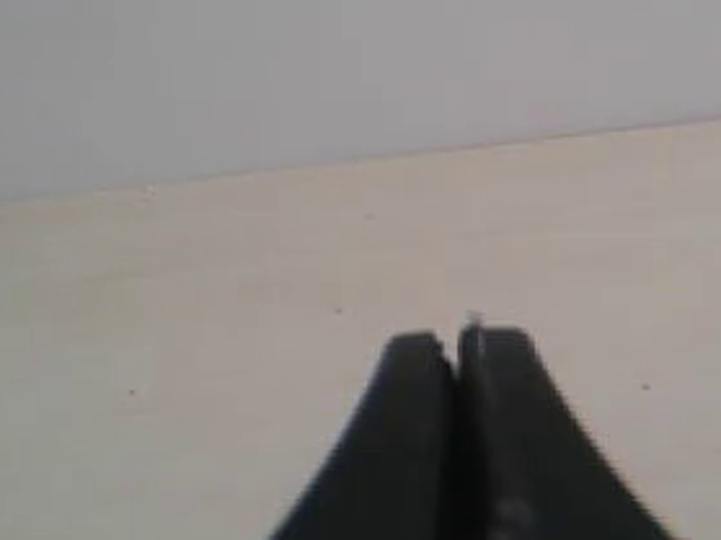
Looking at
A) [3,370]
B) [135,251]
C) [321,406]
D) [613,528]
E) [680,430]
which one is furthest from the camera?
[135,251]

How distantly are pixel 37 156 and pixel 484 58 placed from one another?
0.257 metres

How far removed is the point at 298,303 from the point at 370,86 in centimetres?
15.2

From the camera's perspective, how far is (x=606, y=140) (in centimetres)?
69.6

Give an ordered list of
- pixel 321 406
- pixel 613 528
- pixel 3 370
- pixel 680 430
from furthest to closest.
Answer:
pixel 3 370 → pixel 321 406 → pixel 680 430 → pixel 613 528

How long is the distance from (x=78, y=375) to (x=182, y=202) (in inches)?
6.36

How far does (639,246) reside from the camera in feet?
1.940

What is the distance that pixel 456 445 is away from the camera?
0.097 meters

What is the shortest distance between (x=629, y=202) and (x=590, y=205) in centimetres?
1.9

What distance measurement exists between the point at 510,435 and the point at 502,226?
1.764ft

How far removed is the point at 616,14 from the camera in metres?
0.662

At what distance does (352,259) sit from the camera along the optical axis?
2.054ft

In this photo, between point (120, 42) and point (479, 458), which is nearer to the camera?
point (479, 458)

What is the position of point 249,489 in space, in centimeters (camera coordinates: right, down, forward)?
(-4.0, 7.9, 48.9)

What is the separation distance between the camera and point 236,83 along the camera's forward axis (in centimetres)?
69.4

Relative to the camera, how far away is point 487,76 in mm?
687

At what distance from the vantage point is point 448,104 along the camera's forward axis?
698 mm

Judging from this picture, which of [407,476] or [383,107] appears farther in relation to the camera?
[383,107]

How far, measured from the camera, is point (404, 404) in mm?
101

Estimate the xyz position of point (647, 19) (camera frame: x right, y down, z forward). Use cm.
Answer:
(15.3, -13.3, 66.3)

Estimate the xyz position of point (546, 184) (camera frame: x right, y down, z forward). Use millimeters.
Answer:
(97, -44, 661)

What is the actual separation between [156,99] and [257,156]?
64 millimetres

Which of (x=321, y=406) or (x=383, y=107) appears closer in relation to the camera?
(x=321, y=406)
